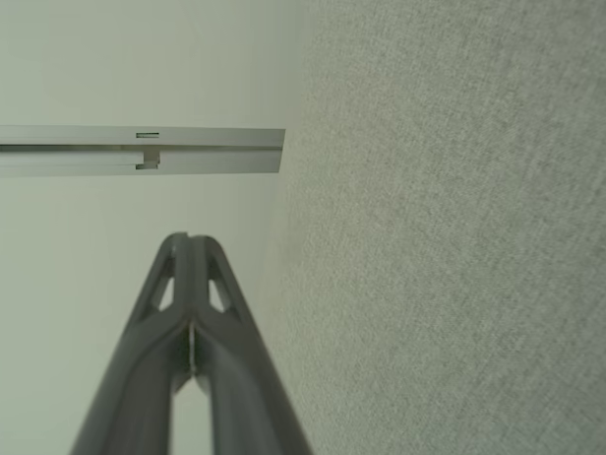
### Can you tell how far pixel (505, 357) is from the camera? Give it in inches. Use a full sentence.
Pixel (505, 357) has a depth from the camera of 7.7 in.

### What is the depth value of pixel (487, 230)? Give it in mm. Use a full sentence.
Relative to the camera, pixel (487, 230) sits at a depth of 200 mm.

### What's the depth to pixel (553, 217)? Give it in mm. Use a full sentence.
Measured from the camera, pixel (553, 217) is 175 mm away.

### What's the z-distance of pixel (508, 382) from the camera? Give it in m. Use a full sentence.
From the viewpoint of this photo, pixel (508, 382) is 0.194 m away.

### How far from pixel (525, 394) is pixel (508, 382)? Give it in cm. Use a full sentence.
The distance from pixel (508, 382) to pixel (525, 394) is 0.7 cm.

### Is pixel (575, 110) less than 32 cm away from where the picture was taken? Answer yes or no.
Yes.

